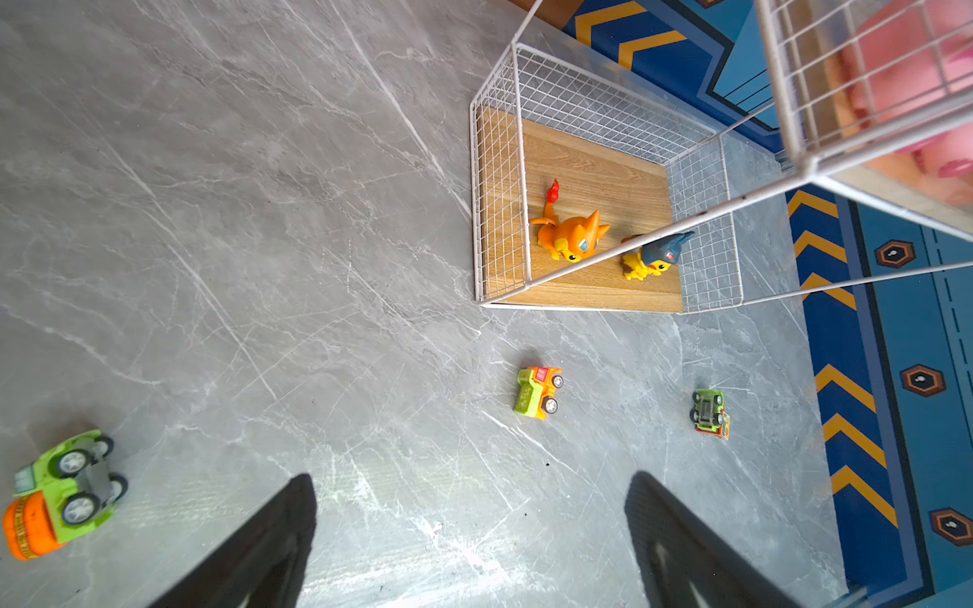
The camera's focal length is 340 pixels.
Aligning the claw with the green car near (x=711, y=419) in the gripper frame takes 0.30 meters to the right and 0.22 meters down.
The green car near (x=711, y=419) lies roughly 0.45 meters from the fingertips.
